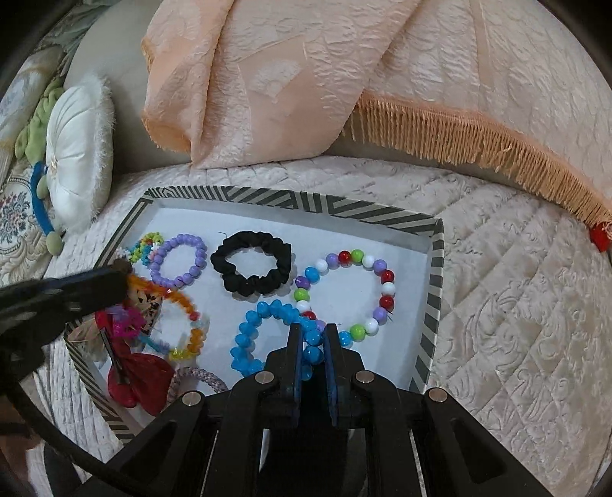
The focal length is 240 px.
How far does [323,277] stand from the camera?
168 millimetres

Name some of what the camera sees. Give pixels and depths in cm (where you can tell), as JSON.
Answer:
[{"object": "red bow", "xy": [134, 371], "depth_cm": 13.8}, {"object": "pinkish braided hair tie", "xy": [195, 379]}, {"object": "peach fringed blanket", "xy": [344, 77], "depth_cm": 14.4}, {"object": "white round cushion", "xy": [77, 153]}, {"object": "multicoloured bead bracelet", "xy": [346, 293]}, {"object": "blue beaded bracelet", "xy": [264, 337]}]

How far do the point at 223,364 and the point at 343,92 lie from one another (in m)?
0.24

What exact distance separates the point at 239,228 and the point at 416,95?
0.654 feet

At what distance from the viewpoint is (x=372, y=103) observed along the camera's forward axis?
0.549 feet

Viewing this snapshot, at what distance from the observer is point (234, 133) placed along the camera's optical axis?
25.0 centimetres

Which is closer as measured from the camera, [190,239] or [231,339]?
[231,339]

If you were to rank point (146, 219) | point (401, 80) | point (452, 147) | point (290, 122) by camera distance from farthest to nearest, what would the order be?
point (146, 219)
point (290, 122)
point (452, 147)
point (401, 80)

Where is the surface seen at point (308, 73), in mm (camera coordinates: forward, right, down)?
(155, 1, -175)

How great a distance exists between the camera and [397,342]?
0.14m

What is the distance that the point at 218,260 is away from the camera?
0.598 feet

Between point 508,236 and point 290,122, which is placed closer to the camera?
point 508,236

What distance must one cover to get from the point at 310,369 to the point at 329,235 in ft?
0.34

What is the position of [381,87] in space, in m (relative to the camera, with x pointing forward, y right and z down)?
(0.149, 0.063, -0.157)

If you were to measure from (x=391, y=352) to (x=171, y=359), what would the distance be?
16.4cm

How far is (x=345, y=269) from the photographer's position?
6.60 inches

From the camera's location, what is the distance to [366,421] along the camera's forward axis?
0.213 feet

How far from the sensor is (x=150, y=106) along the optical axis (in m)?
0.20
